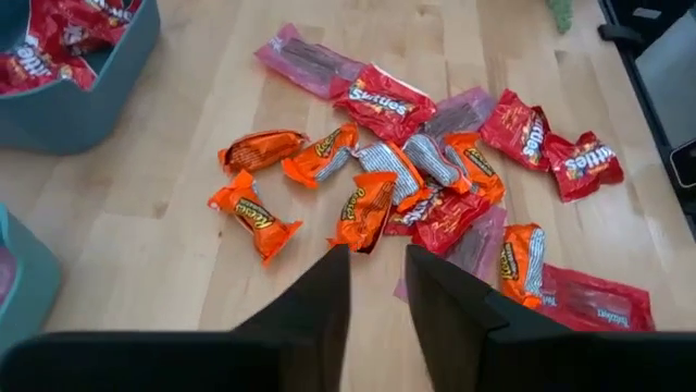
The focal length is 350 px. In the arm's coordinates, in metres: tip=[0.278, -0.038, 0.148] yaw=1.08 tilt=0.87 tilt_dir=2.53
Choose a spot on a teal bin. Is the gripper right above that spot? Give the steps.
Teal bin: at (59, 119)
Where the gripper would land: (335, 337)
Offset right in the image: about -0.201 m
Offset up in the image: about 0.133 m
Image right, in the arm's axes = (cos(yaw), sin(yaw)) = (cos(1.08), sin(1.08)) = (0.471, 0.882)
Image up, in the arm's axes = (-sin(yaw), cos(yaw)) = (-0.882, 0.471)
Move = offset right * image right + offset up * image up = -0.201 * (0.471, 0.882) + 0.133 * (-0.882, 0.471) = (-0.212, -0.115) m
Goal = tip + move = (0.278, -0.038) + (-0.212, -0.115) = (0.066, -0.153) m
Distance to move = sqrt((-0.212)^2 + (-0.115)^2) = 0.241 m
Lined up (within 0.02 m)? 0.241 >= 0.02, so no
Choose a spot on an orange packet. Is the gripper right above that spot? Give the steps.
Orange packet: at (235, 200)
Where the gripper would land: (335, 337)
Offset right in the image: about -0.078 m
Offset up in the image: about 0.091 m
Image right, in the arm's axes = (cos(yaw), sin(yaw)) = (cos(1.08), sin(1.08)) = (0.471, 0.882)
Image up, in the arm's axes = (-sin(yaw), cos(yaw)) = (-0.882, 0.471)
Move = offset right * image right + offset up * image up = -0.078 * (0.471, 0.882) + 0.091 * (-0.882, 0.471) = (-0.117, -0.026) m
Goal = tip + move = (0.278, -0.038) + (-0.117, -0.026) = (0.161, -0.064) m
Distance to move = sqrt((-0.117)^2 + (-0.026)^2) = 0.120 m
Lined up (within 0.02 m)? 0.120 >= 0.02, so no
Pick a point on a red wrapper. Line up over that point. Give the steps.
Red wrapper: at (387, 105)
Where the gripper would land: (335, 337)
Offset right in the image: about 0.044 m
Offset up in the image: about 0.206 m
Image right, in the arm's axes = (cos(yaw), sin(yaw)) = (cos(1.08), sin(1.08)) = (0.471, 0.882)
Image up, in the arm's axes = (-sin(yaw), cos(yaw)) = (-0.882, 0.471)
Move = offset right * image right + offset up * image up = 0.044 * (0.471, 0.882) + 0.206 * (-0.882, 0.471) = (-0.161, 0.136) m
Goal = tip + move = (0.278, -0.038) + (-0.161, 0.136) = (0.117, 0.098) m
Distance to move = sqrt((-0.161)^2 + 0.136^2) = 0.211 m
Lined up to begin with (within 0.02 m)? 0.211 >= 0.02, so no
